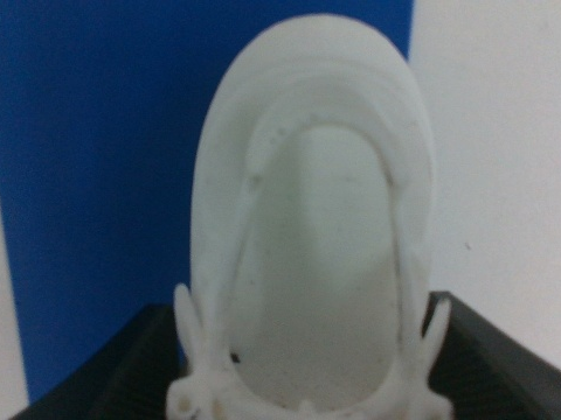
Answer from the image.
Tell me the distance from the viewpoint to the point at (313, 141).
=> ~148 mm.
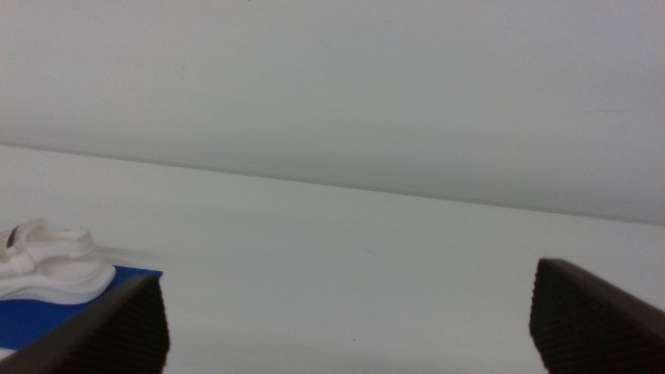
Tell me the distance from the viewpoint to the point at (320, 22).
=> ~579 mm.
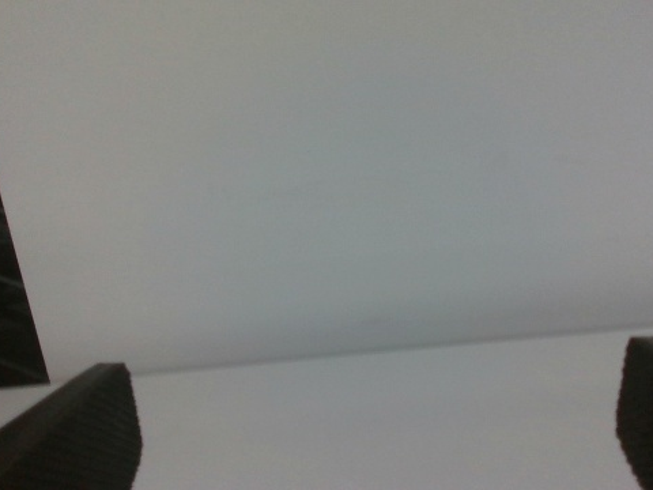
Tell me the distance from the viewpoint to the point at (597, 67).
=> ~578 mm.
